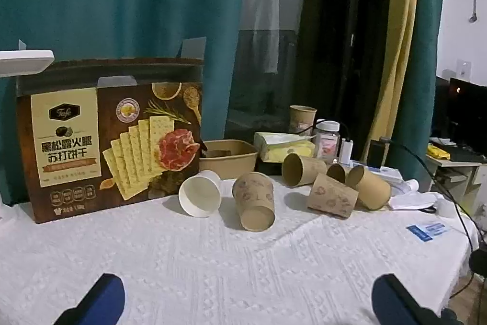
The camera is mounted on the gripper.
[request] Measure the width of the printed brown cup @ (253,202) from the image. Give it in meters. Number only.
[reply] 0.06
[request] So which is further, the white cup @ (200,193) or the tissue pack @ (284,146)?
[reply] tissue pack
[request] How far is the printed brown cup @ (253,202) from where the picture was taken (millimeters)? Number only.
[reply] 454
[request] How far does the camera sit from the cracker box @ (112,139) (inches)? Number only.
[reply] 18
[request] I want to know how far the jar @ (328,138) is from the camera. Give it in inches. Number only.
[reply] 30
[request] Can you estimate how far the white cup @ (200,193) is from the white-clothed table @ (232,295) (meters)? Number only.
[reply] 0.21
